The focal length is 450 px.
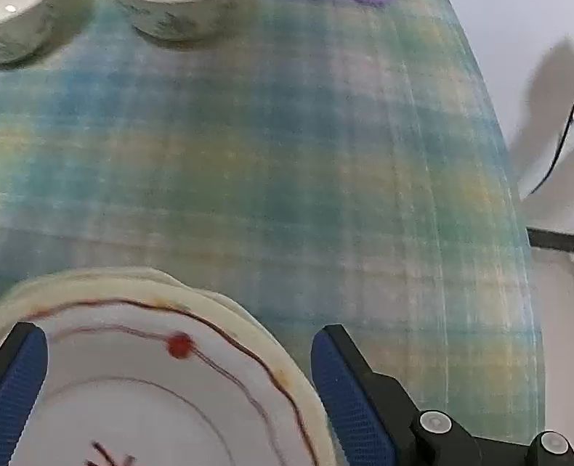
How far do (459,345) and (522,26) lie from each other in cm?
56.0

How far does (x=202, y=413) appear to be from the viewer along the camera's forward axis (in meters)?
0.19

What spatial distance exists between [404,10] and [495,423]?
0.39 m

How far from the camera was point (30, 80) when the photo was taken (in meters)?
0.31

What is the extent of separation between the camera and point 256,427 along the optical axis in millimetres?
181

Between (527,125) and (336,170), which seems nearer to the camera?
(336,170)

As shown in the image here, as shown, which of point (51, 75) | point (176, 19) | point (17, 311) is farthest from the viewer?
point (51, 75)

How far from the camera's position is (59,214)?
261 mm

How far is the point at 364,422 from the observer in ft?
0.29

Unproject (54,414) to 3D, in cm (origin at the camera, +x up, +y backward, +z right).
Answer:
(-9.1, -18.3, -10.8)

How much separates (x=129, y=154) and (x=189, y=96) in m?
0.07

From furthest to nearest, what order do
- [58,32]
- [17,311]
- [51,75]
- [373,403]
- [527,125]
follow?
[527,125] > [58,32] > [51,75] > [17,311] > [373,403]

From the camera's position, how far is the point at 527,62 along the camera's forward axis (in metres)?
0.63

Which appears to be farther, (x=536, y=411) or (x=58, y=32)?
(x=58, y=32)

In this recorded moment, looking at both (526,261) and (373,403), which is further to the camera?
(526,261)

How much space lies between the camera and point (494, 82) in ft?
2.23

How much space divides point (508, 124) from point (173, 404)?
79.5 cm

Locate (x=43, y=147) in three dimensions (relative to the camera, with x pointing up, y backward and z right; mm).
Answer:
(62, -282, -172)

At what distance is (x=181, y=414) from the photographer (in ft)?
0.64

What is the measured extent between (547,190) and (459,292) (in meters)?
0.90

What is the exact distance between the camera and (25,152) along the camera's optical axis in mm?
278

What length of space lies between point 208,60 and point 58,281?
0.742 ft

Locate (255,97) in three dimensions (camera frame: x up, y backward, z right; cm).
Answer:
(10.2, -32.9, -2.2)
